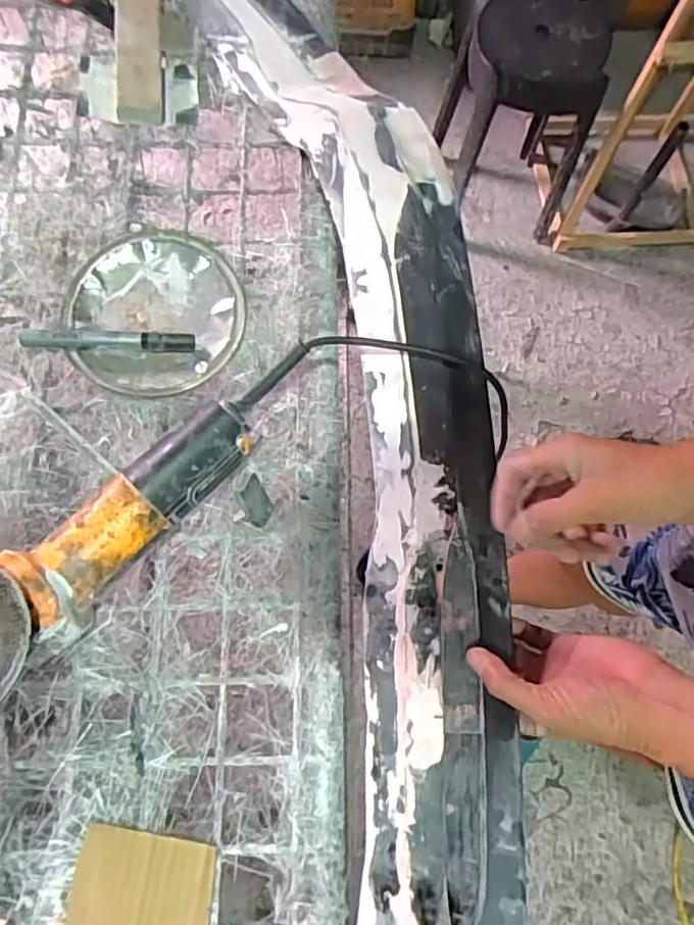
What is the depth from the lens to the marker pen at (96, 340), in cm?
54.0
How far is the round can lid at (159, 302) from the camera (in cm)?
55.4
